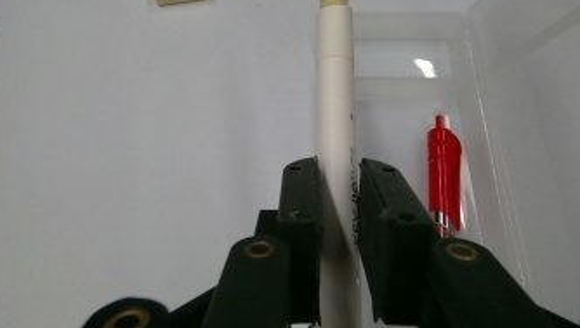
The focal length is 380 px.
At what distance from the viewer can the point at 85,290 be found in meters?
0.174

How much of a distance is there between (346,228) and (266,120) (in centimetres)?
12.1

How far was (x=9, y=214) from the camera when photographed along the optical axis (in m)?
0.189

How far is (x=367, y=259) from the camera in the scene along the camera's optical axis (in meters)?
0.084

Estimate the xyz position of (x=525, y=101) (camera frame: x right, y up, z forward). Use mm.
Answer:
(108, 29, 169)

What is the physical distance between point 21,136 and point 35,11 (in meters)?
0.087

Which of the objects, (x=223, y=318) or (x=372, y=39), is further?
(x=372, y=39)

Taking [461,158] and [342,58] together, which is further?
[461,158]

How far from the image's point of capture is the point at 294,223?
0.071 metres

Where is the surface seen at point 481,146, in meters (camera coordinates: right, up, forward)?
(0.100, 0.009, 0.193)

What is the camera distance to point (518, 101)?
0.570 ft

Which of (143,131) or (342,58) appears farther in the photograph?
(143,131)

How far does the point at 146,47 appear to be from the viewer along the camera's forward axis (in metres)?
0.223

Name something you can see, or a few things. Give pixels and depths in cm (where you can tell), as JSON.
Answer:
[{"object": "cream pen", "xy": [336, 118], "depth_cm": 9.5}, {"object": "open clear pencil case", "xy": [558, 84]}]

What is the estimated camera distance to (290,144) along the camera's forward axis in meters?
0.197

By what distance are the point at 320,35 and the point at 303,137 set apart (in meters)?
0.090

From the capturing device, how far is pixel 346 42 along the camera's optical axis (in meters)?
0.106

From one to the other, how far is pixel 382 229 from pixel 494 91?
159mm
